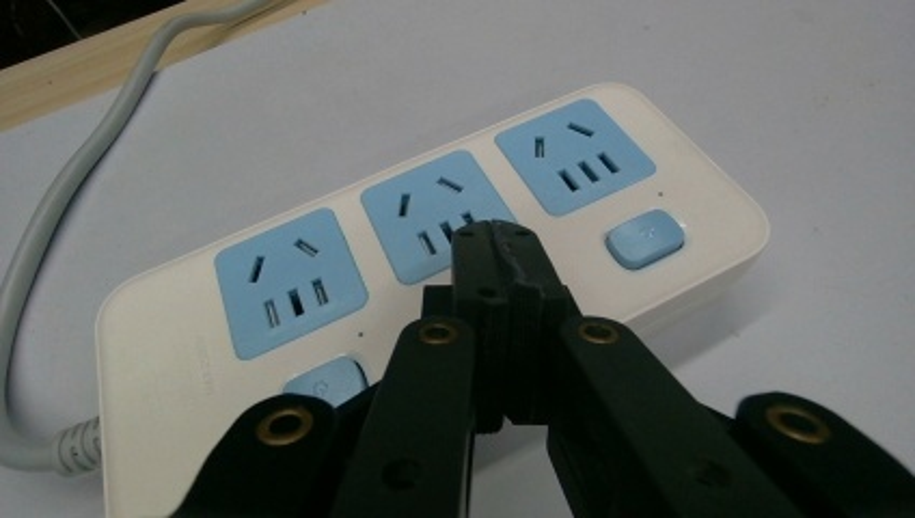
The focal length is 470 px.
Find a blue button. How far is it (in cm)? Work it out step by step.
Pixel: (646, 240)
Opposite edges: (635, 219), (655, 259)
Apparent size = √((655 − 635)² + (259 − 219)²) = 45 px
Actual size ≈ 1.1 cm
Depth = focal length × actual size ÷ apparent size = 470 × 1.1 ÷ 45 = 11.5 cm
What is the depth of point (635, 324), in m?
0.11
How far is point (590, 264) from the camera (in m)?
0.11
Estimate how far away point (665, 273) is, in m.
0.11
